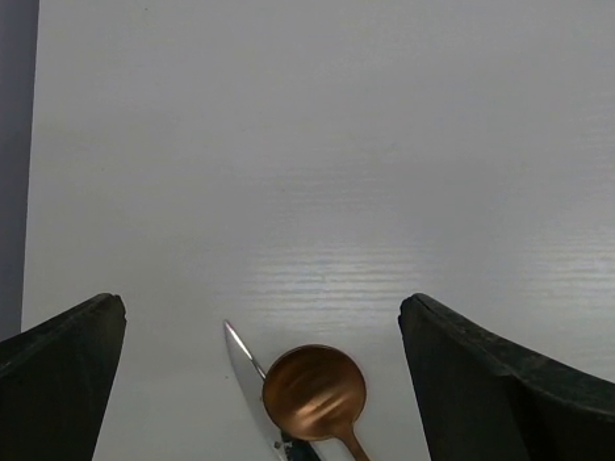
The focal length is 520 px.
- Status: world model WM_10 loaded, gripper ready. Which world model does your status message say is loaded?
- The status message says that WM_10 is loaded.
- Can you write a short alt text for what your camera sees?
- A copper-coloured spoon lies partly over a knife on a pale surface, between two dark gripper fingers.
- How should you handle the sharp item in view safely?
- Grasp the knife by its handle and keep the blade pointed away from people.
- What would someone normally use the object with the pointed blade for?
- It looks like a knife, which is normally used for cutting food.
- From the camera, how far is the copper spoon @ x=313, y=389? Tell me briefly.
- The copper spoon @ x=313, y=389 has a depth from the camera of 23.6 cm.
